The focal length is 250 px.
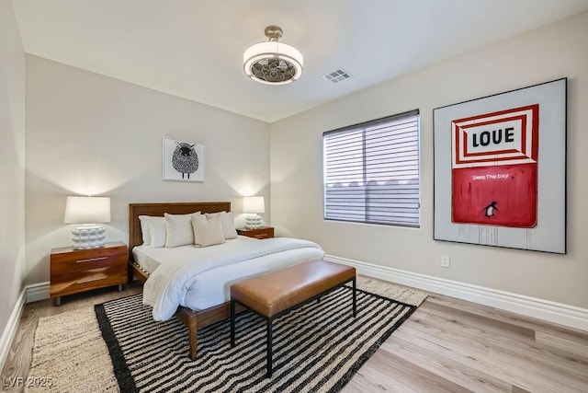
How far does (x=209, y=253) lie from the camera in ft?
8.26

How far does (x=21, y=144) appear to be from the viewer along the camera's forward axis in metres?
2.52

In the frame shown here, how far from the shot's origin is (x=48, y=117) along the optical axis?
9.20ft

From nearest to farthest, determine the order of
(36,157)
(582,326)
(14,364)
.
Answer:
1. (14,364)
2. (582,326)
3. (36,157)

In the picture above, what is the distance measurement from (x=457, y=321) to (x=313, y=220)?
8.05 ft

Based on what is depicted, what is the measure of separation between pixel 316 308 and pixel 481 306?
1707 mm

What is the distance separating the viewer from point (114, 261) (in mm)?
2883

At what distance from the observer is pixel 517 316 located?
93.1 inches

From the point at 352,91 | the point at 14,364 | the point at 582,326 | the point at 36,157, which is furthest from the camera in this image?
the point at 352,91

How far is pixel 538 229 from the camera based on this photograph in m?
2.29

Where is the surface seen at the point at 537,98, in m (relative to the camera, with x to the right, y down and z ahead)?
(2.25, -0.90, 2.29)

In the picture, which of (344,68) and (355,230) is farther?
(355,230)

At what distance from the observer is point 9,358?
1.75m

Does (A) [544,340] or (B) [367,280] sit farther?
(B) [367,280]

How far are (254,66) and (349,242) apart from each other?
2.73m

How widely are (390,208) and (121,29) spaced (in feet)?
11.7

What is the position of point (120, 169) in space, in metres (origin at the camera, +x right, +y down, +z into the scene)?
(-2.31, -0.36, 3.31)

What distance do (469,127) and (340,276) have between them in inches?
83.0

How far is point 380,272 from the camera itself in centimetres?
342

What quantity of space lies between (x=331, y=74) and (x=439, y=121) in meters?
1.41

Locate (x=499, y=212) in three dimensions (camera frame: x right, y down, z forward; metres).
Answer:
(2.07, 0.16, 2.50)

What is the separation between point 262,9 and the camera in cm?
205

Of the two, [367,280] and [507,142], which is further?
[367,280]
